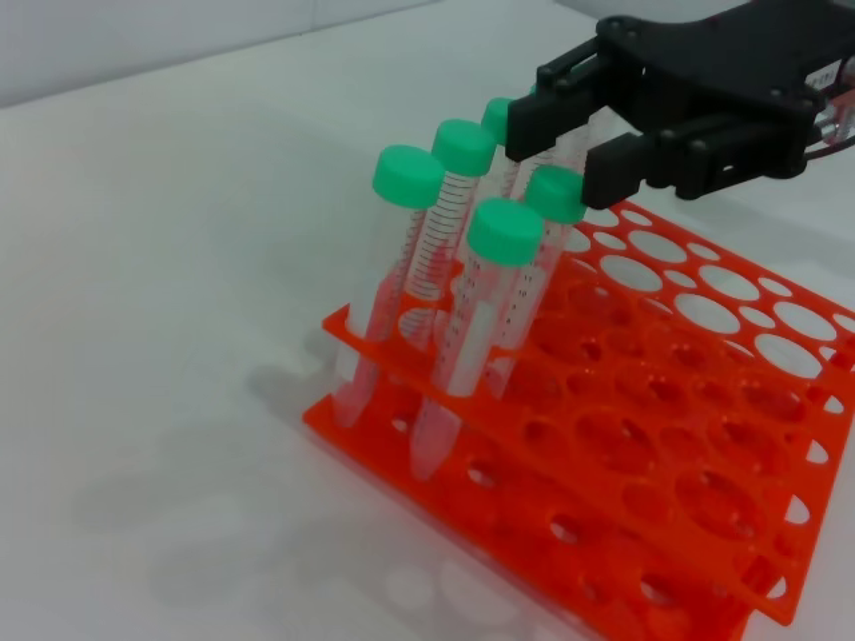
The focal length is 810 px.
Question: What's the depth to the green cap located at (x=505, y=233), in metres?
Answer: The z-distance from the camera to the green cap located at (x=505, y=233) is 0.231 metres.

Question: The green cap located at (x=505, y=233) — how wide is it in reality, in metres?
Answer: From the image, the width of the green cap located at (x=505, y=233) is estimated at 0.020 metres.

